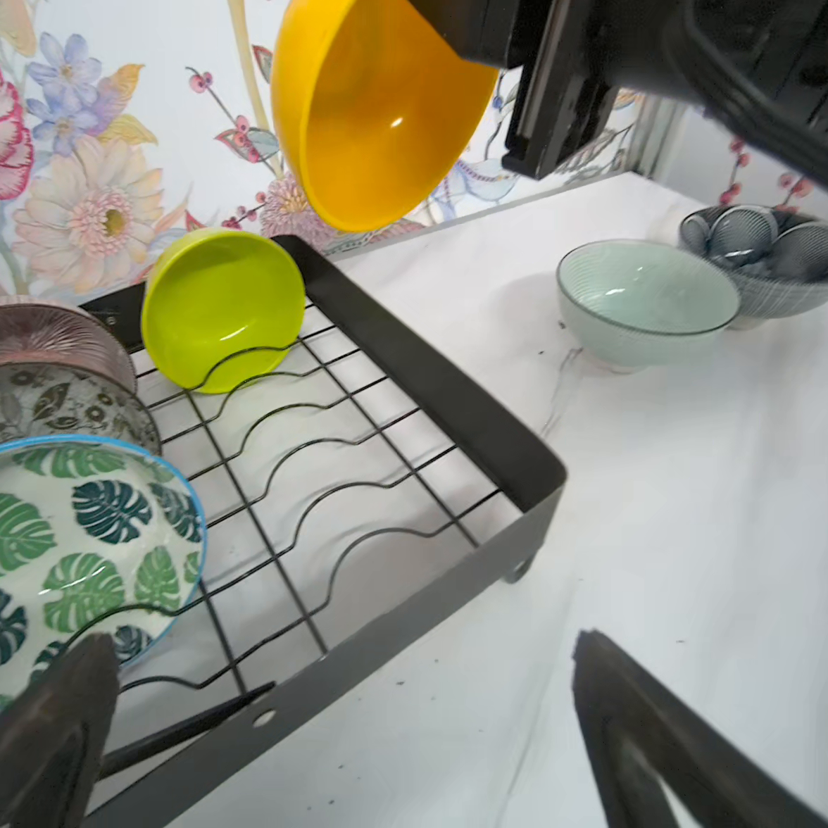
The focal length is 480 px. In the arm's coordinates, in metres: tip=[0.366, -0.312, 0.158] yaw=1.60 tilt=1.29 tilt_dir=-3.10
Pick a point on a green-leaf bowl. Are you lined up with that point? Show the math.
Green-leaf bowl: pixel (53, 533)
Where the gripper would land if lowered vertically: (360, 809)
Gap right in the picture ≈ -0.144 m
Gap up in the picture ≈ 0.093 m
Picture right, in the arm's axes = (cos(yaw), sin(yaw)) = (cos(1.60), sin(1.60)) = (-0.029, 1.000)
Picture up, in the arm's axes = (-sin(yaw), cos(yaw)) = (-1.000, -0.029)
Move = gap right * picture right + gap up * picture up = -0.144 * (-0.029, 1.000) + 0.093 * (-1.000, -0.029) = (-0.089, -0.147) m
New position = tip + move = (0.366, -0.312) + (-0.089, -0.147) = (0.277, -0.459) m
Distance to move = sqrt((-0.089)^2 + (-0.147)^2) = 0.172 m
Lined up (within 0.02 m)? 0.172 >= 0.02, so no
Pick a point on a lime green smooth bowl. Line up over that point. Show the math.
Lime green smooth bowl: pixel (227, 286)
Where the gripper would land if lowered vertically: (360, 809)
Gap right in the picture ≈ -0.086 m
Gap up in the picture ≈ 0.271 m
Picture right, in the arm's axes = (cos(yaw), sin(yaw)) = (cos(1.60), sin(1.60)) = (-0.029, 1.000)
Picture up, in the arm's axes = (-sin(yaw), cos(yaw)) = (-1.000, -0.029)
Move = gap right * picture right + gap up * picture up = -0.086 * (-0.029, 1.000) + 0.271 * (-1.000, -0.029) = (-0.269, -0.094) m
New position = tip + move = (0.366, -0.312) + (-0.269, -0.094) = (0.097, -0.406) m
Distance to move = sqrt((-0.269)^2 + (-0.094)^2) = 0.285 m
Lined up before moving (within 0.02 m)? 0.285 >= 0.02, so no
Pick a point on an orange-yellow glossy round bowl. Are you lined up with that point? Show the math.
Orange-yellow glossy round bowl: pixel (377, 98)
Where the gripper would land if lowered vertically: (360, 809)
Gap right in the picture ≈ 0.021 m
Gap up in the picture ≈ 0.217 m
Picture right, in the arm's axes = (cos(yaw), sin(yaw)) = (cos(1.60), sin(1.60)) = (-0.029, 1.000)
Picture up, in the arm's axes = (-sin(yaw), cos(yaw)) = (-1.000, -0.029)
Move = gap right * picture right + gap up * picture up = 0.021 * (-0.029, 1.000) + 0.217 * (-1.000, -0.029) = (-0.218, 0.015) m
New position = tip + move = (0.366, -0.312) + (-0.218, 0.015) = (0.148, -0.297) m
Distance to move = sqrt((-0.218)^2 + 0.015^2) = 0.219 m
Lined up (within 0.02 m)? 0.219 >= 0.02, so no
